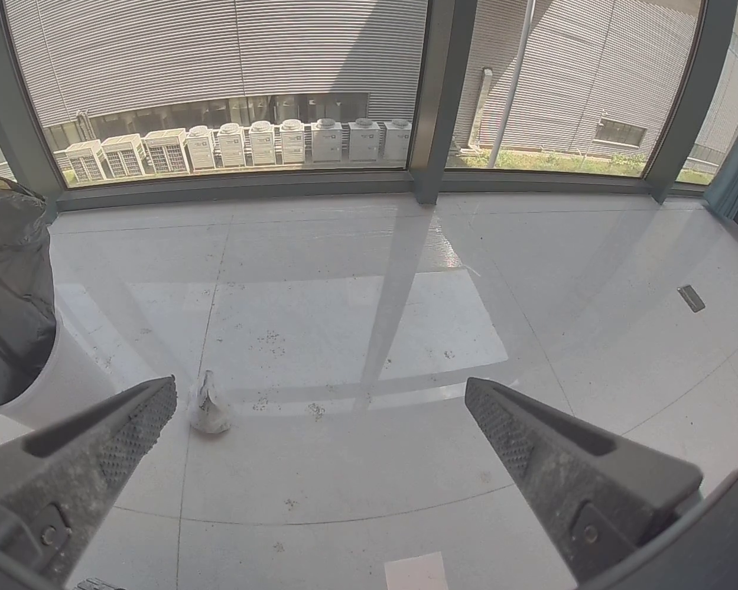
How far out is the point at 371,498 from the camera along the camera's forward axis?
518 millimetres

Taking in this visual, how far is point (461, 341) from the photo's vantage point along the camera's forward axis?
725 millimetres

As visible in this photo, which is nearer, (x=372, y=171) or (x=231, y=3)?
(x=231, y=3)

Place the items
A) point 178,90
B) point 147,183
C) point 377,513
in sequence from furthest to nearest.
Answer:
point 147,183, point 178,90, point 377,513

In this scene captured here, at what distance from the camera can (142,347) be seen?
61.8 centimetres

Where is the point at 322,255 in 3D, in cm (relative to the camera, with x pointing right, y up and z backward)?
(-13.1, 11.0, -85.4)

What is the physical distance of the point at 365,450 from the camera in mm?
570

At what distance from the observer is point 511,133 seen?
3.054 ft

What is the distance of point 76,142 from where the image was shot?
70.5cm

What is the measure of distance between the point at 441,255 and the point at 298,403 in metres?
0.56

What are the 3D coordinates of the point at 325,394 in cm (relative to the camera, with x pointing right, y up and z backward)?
(-8.5, -20.8, -63.0)

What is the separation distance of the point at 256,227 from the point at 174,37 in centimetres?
62.9

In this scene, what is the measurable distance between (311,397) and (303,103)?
31.88 inches

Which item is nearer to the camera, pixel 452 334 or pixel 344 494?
pixel 344 494

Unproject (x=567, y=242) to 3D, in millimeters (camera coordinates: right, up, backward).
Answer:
(670, 150, -943)

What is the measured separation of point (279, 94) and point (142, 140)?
525 mm

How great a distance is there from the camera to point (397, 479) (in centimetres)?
54.3

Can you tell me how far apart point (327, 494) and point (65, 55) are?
137.7 cm

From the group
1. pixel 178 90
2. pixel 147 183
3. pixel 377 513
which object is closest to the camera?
pixel 377 513

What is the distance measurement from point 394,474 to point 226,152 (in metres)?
1.02

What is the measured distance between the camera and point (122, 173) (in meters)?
0.85

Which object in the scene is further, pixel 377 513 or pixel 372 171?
pixel 372 171

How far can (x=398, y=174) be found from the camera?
1017mm
